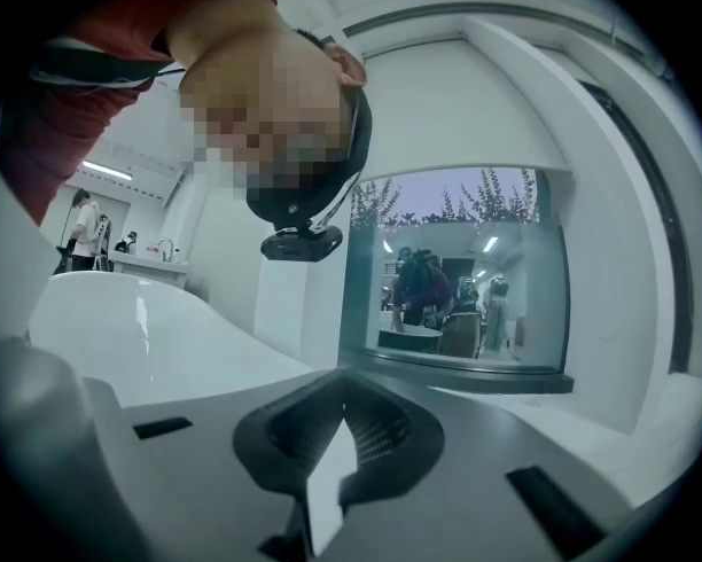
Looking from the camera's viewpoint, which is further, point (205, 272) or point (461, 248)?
point (205, 272)

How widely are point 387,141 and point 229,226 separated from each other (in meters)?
1.068

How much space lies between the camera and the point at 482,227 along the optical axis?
487 millimetres

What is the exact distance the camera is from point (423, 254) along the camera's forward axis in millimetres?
595

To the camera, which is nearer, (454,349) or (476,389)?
(476,389)

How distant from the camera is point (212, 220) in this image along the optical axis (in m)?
1.197

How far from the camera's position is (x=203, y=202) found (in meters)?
1.422

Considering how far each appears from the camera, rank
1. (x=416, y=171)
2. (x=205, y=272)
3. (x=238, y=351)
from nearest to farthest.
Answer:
(x=238, y=351) < (x=416, y=171) < (x=205, y=272)

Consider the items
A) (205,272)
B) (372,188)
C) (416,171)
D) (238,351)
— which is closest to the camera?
(238,351)

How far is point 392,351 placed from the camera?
0.646m

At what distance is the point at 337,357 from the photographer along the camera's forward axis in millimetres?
585

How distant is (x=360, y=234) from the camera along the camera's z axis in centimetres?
66.5

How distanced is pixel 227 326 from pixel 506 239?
98.2 cm

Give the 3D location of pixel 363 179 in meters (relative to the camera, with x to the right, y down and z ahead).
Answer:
(0.044, -0.368, 0.576)

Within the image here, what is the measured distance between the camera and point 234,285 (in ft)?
2.790

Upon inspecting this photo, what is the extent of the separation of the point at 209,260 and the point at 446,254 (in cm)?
149.7

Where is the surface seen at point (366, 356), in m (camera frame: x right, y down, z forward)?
(0.060, 0.290, 0.635)

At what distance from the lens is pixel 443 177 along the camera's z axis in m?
0.481

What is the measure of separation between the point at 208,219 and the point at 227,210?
16.89 inches

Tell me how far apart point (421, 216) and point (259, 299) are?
23.60 inches

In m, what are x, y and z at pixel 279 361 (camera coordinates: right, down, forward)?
(-0.172, 0.194, 0.374)

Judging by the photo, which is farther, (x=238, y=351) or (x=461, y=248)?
(x=461, y=248)

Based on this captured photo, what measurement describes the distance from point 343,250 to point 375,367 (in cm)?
43.5
